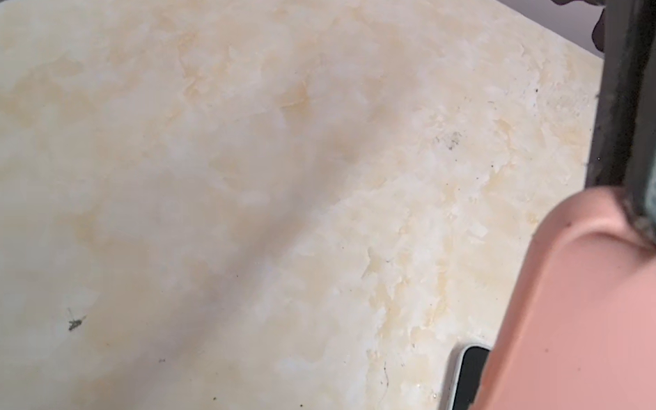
<question>Tell me which of pixel column 593, row 223 and pixel column 138, row 5 sits nearer to the lens.</question>
<answer>pixel column 593, row 223</answer>
<question>Tell me which of pixel column 391, row 64 and pixel column 638, row 373 sits nearer to the lens.</question>
<answer>pixel column 638, row 373</answer>
<question>Tell me which of pixel column 131, row 95 and pixel column 565, row 59 sits nearer to the lens.</question>
<answer>pixel column 131, row 95</answer>
<question>Is pixel column 156, row 59 less than 1000 mm away from where the picture was taken?</question>
<answer>yep</answer>
<question>Pixel column 138, row 5 from pixel column 131, row 95, distance (millimetres)?</question>
<answer>123 mm</answer>
